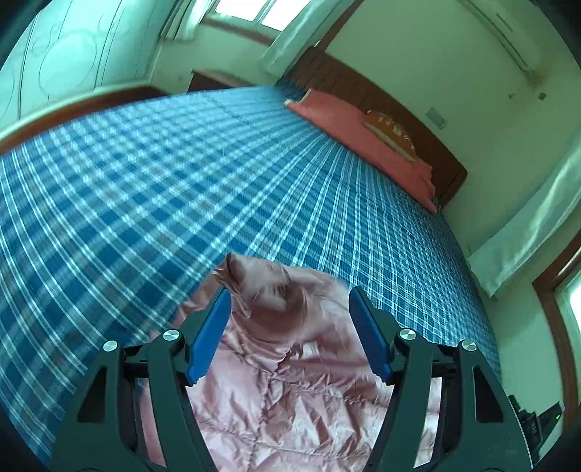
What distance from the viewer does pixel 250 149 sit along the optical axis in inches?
17.95

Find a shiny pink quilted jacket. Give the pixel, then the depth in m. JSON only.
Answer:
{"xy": [290, 391], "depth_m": 0.170}

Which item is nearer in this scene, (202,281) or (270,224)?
(202,281)

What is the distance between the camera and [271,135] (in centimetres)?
57.2

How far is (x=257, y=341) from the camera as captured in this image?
18.3cm

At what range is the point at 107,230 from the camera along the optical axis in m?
0.182

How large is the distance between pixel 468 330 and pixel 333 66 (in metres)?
1.724

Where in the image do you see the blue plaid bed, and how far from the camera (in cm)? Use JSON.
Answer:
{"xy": [181, 181], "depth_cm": 28.7}

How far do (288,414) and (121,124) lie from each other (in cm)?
51.1

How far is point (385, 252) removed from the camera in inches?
17.95

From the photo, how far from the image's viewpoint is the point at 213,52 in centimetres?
136.6

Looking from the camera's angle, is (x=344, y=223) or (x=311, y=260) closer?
(x=311, y=260)

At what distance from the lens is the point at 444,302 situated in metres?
0.464

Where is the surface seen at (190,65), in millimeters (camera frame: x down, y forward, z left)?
(-1592, 1453, 933)

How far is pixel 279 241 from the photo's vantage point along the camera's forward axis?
311 millimetres

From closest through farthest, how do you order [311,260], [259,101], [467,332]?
[311,260]
[467,332]
[259,101]

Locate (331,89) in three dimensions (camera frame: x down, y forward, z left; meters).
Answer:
(-1.064, 1.337, -0.289)

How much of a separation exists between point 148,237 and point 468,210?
178.4 cm

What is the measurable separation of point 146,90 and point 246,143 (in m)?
2.145
